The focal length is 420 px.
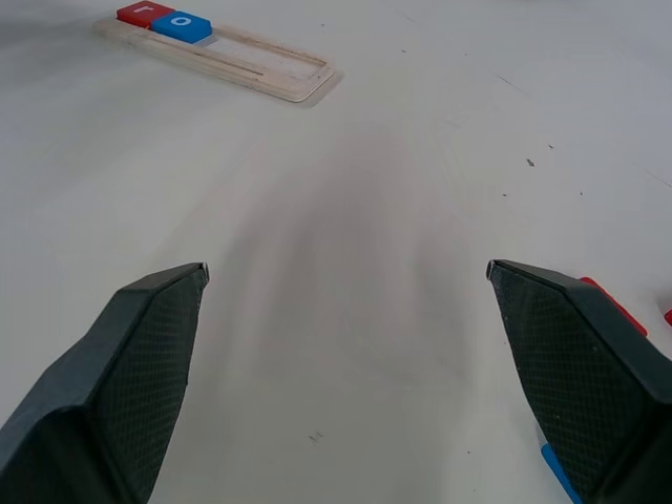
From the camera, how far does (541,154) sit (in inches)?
9.45

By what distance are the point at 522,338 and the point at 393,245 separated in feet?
0.300

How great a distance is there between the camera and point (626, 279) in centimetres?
18.1

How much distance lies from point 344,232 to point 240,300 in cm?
5.4

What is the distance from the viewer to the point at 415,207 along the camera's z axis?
0.638 ft

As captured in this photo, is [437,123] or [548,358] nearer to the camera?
[548,358]

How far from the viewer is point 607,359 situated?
2.43 inches

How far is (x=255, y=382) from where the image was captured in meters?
0.125

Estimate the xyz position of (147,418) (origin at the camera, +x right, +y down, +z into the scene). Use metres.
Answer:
(-0.030, 0.028, 0.069)

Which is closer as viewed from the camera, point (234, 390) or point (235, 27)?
point (234, 390)

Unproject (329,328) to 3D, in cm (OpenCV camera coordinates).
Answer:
(0.0, 2.6, 14.3)

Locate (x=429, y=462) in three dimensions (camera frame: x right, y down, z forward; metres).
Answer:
(0.028, 0.060, 0.117)

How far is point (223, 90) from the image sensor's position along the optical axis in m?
0.246

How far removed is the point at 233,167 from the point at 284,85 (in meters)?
0.089

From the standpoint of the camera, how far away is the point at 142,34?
0.269 m

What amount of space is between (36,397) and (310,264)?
11.1cm

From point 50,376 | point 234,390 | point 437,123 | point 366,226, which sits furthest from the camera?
point 437,123

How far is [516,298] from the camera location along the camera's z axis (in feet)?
0.298

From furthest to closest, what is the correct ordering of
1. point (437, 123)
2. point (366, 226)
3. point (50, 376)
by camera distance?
point (437, 123)
point (366, 226)
point (50, 376)

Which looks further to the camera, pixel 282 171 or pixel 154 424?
pixel 282 171

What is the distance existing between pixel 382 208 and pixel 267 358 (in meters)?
0.091

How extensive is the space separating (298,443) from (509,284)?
0.071 m

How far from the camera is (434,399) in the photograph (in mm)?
130
